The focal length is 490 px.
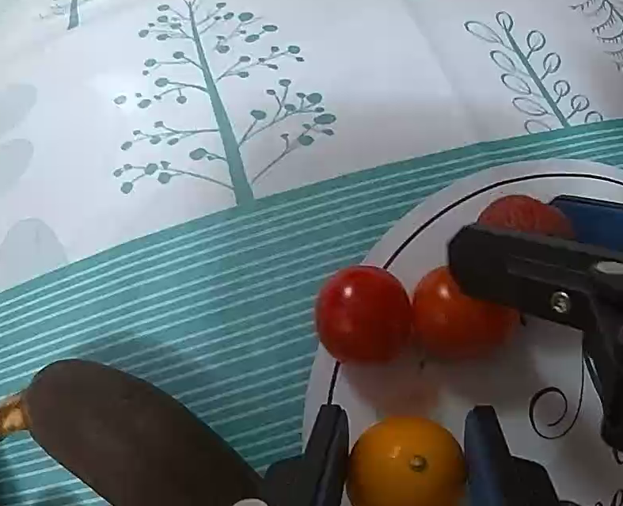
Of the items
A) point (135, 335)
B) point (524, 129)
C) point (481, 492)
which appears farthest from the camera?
point (524, 129)

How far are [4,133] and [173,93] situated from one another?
8.5 cm

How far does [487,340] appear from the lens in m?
0.13

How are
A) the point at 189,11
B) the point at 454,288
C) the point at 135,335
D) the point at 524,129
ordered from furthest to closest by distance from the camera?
the point at 189,11 > the point at 524,129 > the point at 135,335 > the point at 454,288

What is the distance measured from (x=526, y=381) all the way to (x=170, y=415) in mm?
105

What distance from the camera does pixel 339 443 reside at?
0.323 feet

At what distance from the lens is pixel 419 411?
135 mm

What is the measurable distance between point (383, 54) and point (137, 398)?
15.5cm

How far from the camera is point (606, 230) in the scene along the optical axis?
124mm

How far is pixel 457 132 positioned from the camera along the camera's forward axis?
0.559 ft

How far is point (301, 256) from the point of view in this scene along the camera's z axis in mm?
155

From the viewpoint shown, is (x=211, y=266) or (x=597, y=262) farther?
(x=211, y=266)

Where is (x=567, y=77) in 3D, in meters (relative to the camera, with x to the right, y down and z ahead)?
(0.107, -0.080, 0.181)

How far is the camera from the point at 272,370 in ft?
0.47

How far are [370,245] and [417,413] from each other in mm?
55

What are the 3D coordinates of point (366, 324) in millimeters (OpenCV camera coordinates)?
(14, 19, 125)

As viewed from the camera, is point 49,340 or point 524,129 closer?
point 49,340

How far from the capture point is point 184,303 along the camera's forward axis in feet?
0.49

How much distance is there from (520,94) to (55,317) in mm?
194

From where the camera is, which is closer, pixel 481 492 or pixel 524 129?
pixel 481 492

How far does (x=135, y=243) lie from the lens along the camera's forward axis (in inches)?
6.29

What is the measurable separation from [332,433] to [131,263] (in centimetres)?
9.4

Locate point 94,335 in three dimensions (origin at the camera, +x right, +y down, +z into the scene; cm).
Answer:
(-7.3, 2.5, 14.9)
